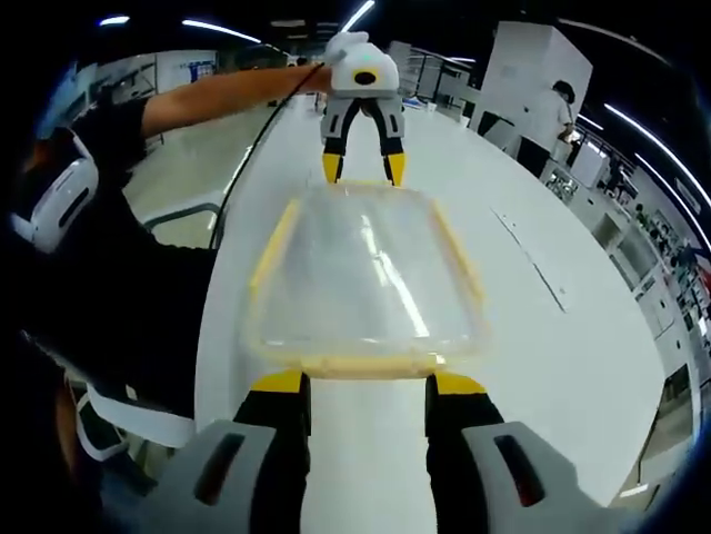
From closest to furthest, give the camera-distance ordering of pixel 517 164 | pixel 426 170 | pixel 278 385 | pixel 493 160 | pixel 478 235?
1. pixel 278 385
2. pixel 478 235
3. pixel 426 170
4. pixel 493 160
5. pixel 517 164

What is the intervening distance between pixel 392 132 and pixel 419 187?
281 millimetres

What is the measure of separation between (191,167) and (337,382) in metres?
3.061

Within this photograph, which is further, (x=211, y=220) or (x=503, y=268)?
(x=211, y=220)

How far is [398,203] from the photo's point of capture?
0.246 meters

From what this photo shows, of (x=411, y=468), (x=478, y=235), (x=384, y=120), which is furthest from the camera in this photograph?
(x=478, y=235)

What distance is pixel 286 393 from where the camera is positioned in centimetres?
8.0

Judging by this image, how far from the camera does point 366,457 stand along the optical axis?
16.7 centimetres

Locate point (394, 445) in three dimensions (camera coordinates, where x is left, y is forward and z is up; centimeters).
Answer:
(-2.6, 17.8, -16.6)

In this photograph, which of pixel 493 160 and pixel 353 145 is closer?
pixel 353 145

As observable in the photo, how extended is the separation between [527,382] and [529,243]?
0.337 meters

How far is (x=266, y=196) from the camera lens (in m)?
0.403

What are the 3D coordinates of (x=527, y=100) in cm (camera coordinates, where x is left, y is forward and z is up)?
(-187.9, 170.9, 200.2)

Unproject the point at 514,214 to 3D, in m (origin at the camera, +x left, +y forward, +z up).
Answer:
(-0.391, 0.521, 0.151)

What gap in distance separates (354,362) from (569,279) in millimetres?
543

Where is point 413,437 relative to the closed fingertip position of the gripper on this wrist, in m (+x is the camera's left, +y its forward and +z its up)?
(-0.034, 0.057, -0.107)

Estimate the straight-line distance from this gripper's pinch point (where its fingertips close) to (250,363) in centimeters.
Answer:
16.3

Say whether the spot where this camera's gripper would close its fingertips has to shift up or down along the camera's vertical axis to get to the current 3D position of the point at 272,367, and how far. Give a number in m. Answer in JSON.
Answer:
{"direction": "down", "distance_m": 0.044}

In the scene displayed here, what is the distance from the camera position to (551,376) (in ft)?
0.774

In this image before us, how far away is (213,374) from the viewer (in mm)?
192

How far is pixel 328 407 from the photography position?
197 mm

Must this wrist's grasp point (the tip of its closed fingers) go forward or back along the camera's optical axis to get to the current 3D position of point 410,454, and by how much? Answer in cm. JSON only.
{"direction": "forward", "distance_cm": 4.5}

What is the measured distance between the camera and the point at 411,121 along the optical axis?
40.57 inches

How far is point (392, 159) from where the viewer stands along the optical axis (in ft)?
0.803

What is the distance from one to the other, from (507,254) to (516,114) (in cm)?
287.9

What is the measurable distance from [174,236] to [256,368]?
1.710 m

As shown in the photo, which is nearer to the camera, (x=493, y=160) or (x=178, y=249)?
(x=178, y=249)
